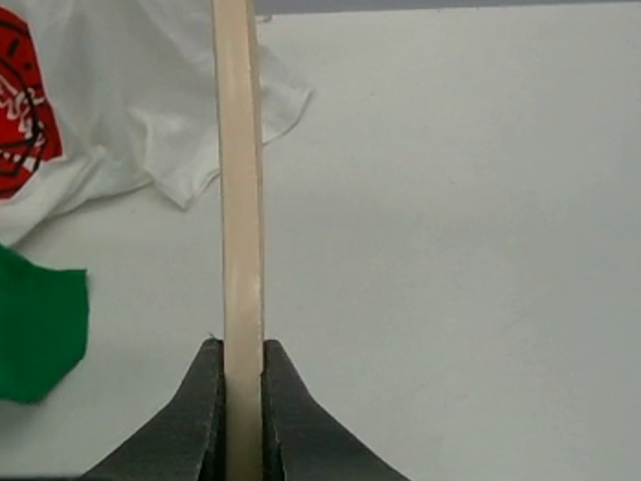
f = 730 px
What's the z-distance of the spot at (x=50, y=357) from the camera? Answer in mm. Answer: 521 millimeters
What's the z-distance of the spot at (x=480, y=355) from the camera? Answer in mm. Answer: 509 millimeters
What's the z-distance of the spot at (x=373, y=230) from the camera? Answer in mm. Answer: 578 millimeters
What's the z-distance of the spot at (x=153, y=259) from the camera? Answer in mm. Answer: 584 millimeters
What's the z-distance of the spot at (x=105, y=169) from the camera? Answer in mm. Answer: 602 millimeters
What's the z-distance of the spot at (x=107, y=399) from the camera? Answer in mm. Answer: 516 millimeters
